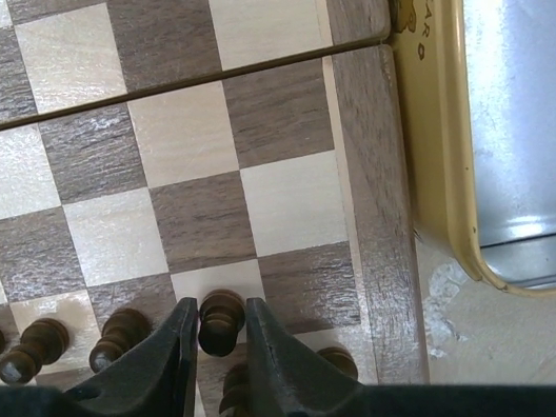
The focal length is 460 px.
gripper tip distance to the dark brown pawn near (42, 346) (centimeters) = 6.2
